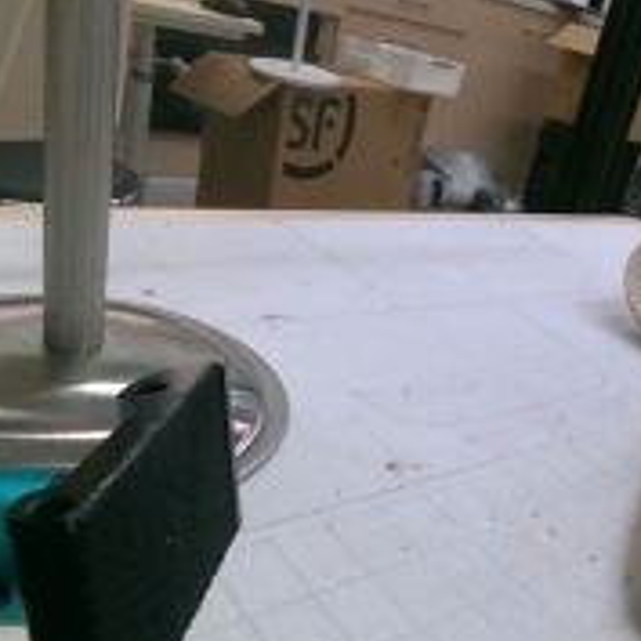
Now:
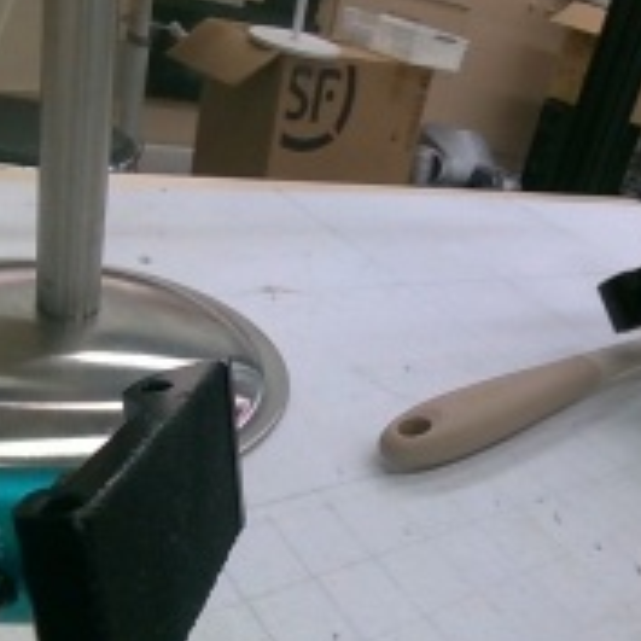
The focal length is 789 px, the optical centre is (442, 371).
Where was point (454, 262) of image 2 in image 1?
[451, 285]
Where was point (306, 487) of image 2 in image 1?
[305, 507]
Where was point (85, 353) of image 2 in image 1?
[90, 384]
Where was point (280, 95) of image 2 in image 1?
[281, 125]
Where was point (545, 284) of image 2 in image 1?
[541, 303]
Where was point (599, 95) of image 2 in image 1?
[596, 115]
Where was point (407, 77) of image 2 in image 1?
[406, 103]
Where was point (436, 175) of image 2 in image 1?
[438, 199]
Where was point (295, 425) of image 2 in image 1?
[294, 448]
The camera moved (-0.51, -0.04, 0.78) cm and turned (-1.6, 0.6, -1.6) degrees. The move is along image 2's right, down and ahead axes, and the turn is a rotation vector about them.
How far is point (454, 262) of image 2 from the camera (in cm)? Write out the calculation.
Match in image 1: (451, 285)
Lens distortion: small
Corrected for the turn = (451, 285) rotated by (1.6, -0.6, 1.6) degrees = (445, 263)
Disparity in x = 445 − 454 = -9 px, too small to triangulate
Depth ≈ 44.9 cm
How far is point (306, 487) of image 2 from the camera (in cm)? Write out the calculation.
Match in image 1: (305, 507)
Lens distortion: small
Corrected for the turn = (305, 507) rotated by (1.6, -0.6, 1.6) degrees = (294, 481)
Disparity in x = 294 − 306 = -12 px
Pixels from centre = 294 − 442 = -148 px
Depth = (focal length × move right − pixels from centre × move ahead) ÷ disparity = (789 × (-0.51) − (-148) × 0.78) ÷ (-12) = (-402.39 − (-115.44)) ÷ (-12) = -286.95 ÷ (-12) = 23.9 cm
